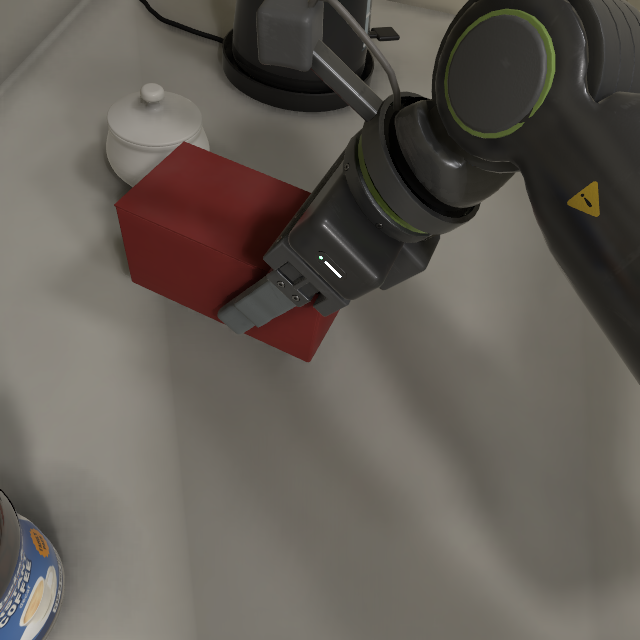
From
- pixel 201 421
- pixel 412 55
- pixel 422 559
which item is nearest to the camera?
pixel 422 559

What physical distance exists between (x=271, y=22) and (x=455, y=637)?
0.337 m

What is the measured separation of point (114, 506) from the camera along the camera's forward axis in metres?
0.338

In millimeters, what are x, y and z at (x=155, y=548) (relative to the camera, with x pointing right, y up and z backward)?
(-98, -136, -327)

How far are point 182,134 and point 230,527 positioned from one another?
310 mm

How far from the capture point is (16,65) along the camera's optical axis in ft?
1.921

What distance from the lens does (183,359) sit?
40.7 cm

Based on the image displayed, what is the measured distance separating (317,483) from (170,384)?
12.6cm

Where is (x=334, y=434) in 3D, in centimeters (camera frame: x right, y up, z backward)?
(1.0, -8.1, -38.7)

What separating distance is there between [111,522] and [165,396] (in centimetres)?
8.9

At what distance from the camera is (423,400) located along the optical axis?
16.27 inches

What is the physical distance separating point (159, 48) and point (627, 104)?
618mm

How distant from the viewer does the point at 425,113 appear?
225mm

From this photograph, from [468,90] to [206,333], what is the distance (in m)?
0.281

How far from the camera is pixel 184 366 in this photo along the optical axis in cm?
40.3

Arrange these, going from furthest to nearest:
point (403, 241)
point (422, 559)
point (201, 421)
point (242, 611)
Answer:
point (201, 421), point (422, 559), point (242, 611), point (403, 241)

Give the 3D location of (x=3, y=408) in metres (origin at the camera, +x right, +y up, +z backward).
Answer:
(-0.211, -0.059, -0.366)

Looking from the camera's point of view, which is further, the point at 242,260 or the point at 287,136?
the point at 287,136

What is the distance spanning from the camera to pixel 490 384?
43.0 centimetres

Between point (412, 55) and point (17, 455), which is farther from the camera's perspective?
point (412, 55)

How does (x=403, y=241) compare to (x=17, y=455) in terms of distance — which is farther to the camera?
(x=17, y=455)

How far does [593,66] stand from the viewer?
179 mm

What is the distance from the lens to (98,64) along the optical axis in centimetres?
62.0
